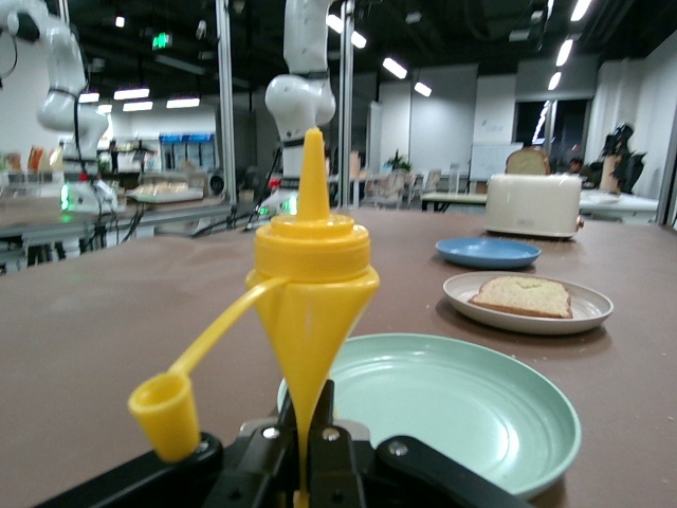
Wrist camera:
Of the surface at <650, 380> and the surface at <44, 338>, the shallower in depth is the surface at <650, 380>.
Of the surface at <637, 350> and the surface at <143, 246>, the more distant from the viewpoint is the surface at <143, 246>.
From where the picture was taken, the surface at <42, 327> is about 0.450 metres away.
The surface at <184, 380> lies at roughly 0.094 metres from the camera.
The distance between the lens and the surface at <199, 211> is 1.920 metres.
The segment joining the surface at <637, 350> and the surface at <650, 380> has a length of 0.067 metres.
As the crow flies, the surface at <143, 246> to the surface at <199, 211> is 1.086 metres.
The estimated distance from the surface at <44, 338> to the surface at <184, 380> is 0.430 metres.
